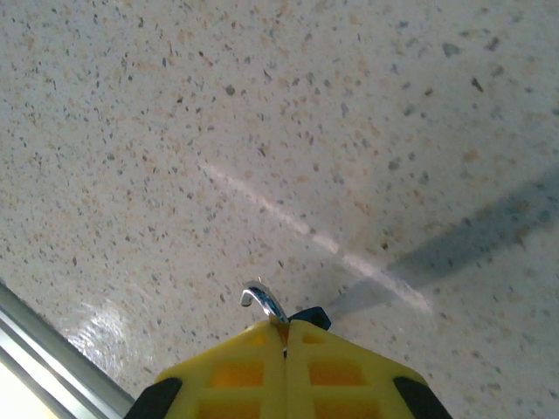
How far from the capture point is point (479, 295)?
0.107 m

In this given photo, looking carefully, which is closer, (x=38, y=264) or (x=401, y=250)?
(x=401, y=250)

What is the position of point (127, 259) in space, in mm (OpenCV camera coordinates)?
(-77, 23, 171)

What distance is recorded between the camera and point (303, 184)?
0.121 m

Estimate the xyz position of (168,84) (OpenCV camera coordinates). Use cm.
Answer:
(-4.4, -5.0, 13.2)

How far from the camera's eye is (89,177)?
16.5 cm

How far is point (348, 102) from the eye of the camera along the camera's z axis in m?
0.107

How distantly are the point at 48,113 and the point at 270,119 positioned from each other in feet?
0.392

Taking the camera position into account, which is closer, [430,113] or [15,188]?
[430,113]

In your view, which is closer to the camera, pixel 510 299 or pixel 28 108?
pixel 510 299

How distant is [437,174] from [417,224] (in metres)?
0.017

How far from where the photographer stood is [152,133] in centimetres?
14.2

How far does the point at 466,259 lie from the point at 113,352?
0.193 metres

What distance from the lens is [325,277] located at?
12.8 cm

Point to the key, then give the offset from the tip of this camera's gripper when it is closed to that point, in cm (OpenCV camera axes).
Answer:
(264, 302), offset (-0.6, -0.9, 0.4)

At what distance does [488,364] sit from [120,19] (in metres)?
0.184

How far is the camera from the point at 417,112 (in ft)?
0.327

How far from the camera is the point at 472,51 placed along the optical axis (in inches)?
3.56
